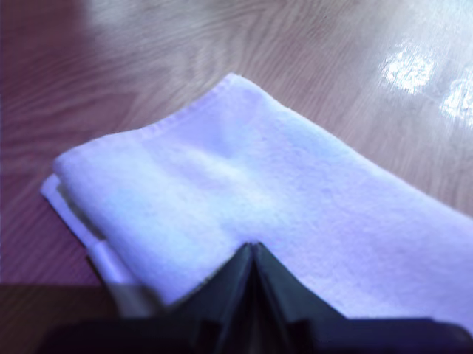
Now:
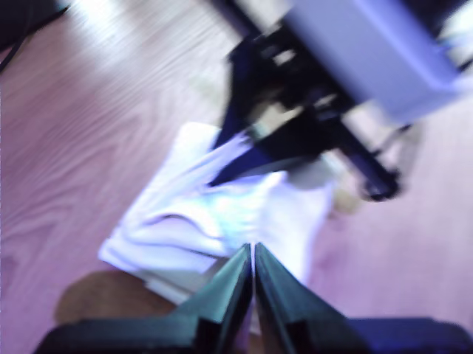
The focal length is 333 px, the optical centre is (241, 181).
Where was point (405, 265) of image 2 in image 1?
out of view
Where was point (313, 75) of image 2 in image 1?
out of view
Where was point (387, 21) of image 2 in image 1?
out of view
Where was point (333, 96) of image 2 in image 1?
out of view
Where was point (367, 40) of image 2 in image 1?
out of view
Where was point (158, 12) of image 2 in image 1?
out of view
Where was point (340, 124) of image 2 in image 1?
moved
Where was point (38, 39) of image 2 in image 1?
out of view
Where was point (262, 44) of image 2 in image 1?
out of view
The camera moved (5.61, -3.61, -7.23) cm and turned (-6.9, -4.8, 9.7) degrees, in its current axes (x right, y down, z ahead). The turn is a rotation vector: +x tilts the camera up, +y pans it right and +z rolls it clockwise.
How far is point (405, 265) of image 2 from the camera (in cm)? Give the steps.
Same point in image 1: out of view, so can't triangulate
Depth by eye ≈ 22.4 cm
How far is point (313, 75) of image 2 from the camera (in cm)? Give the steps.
Same point in image 1: out of view, so can't triangulate
Depth by eye ≈ 17.5 cm
